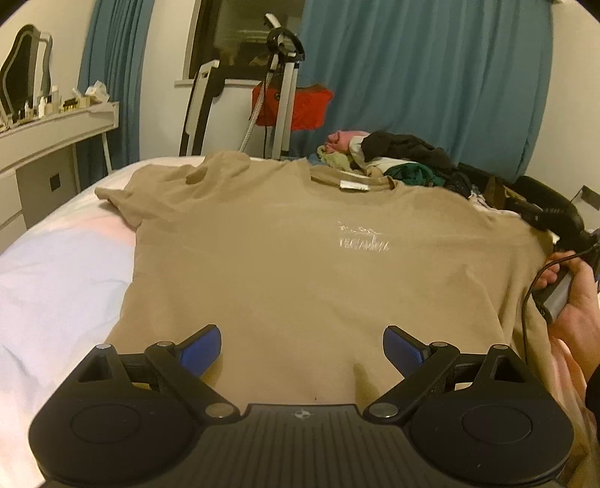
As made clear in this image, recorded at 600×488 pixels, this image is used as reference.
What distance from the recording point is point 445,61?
1.172m

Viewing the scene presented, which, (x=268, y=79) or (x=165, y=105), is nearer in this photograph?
(x=268, y=79)

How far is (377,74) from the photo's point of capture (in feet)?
4.141

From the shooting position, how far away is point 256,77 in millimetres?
1358

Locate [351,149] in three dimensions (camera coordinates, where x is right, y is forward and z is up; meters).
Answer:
(0.231, 1.236, 0.510)

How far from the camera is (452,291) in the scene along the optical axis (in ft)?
0.909

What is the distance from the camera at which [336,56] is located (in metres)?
1.191

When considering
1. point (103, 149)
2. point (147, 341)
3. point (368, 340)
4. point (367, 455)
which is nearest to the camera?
point (367, 455)

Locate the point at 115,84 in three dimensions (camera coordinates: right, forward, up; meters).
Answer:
(-1.123, 1.158, 1.050)

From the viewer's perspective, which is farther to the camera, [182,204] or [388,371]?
[182,204]

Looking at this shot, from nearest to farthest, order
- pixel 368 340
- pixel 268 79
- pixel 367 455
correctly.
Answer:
pixel 367 455 < pixel 368 340 < pixel 268 79

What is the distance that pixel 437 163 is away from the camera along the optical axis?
112.6cm

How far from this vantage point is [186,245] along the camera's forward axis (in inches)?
10.79

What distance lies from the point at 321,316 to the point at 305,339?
28mm

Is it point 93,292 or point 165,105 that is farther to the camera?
point 165,105

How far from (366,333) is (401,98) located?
1553mm

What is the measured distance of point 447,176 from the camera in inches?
45.73

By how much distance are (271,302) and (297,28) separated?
5.597 feet

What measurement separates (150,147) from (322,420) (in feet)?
6.178

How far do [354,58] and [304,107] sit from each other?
0.534 m

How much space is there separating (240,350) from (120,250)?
7.07 inches

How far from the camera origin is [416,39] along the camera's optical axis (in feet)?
3.660

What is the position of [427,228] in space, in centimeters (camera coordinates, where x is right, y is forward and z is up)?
(18.6, 38.8, 4.6)
